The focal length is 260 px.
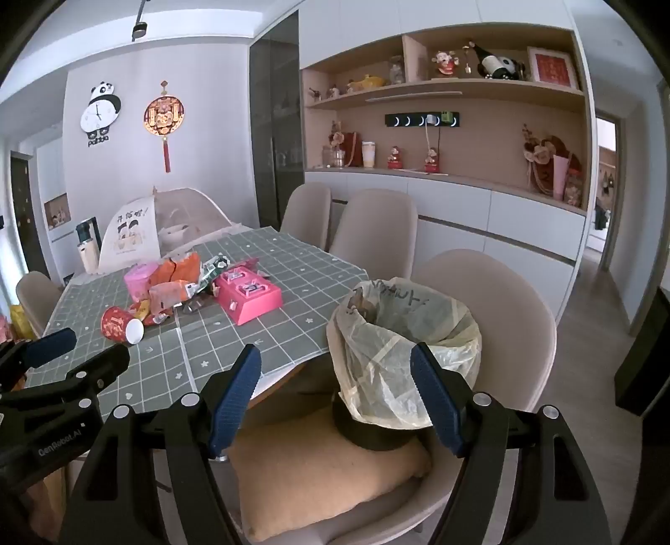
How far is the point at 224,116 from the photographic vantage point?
183.5 cm

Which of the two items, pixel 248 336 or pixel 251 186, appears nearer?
pixel 248 336

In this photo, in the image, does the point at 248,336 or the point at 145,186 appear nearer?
the point at 248,336

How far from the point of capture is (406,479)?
0.398 m

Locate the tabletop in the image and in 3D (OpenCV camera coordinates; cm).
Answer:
[293, 260], at (-11.4, -5.9, 69.7)

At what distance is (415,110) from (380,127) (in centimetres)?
27.7

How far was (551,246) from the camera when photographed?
727 millimetres

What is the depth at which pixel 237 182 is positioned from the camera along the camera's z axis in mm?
2199

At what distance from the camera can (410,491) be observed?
392 mm

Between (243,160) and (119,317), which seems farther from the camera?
(243,160)

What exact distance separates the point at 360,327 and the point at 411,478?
1.222 ft

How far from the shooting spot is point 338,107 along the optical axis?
59.04 inches

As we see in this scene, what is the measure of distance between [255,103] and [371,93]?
1.291 m

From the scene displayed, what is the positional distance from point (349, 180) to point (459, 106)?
0.768 meters

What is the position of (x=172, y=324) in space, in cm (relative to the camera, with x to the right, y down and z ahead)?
(-32.8, 8.4, 44.4)

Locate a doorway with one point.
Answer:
(607, 189)

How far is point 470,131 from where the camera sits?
1025mm

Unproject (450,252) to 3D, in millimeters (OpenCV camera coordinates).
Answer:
(231, -60, 484)

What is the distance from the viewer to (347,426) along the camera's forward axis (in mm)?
441
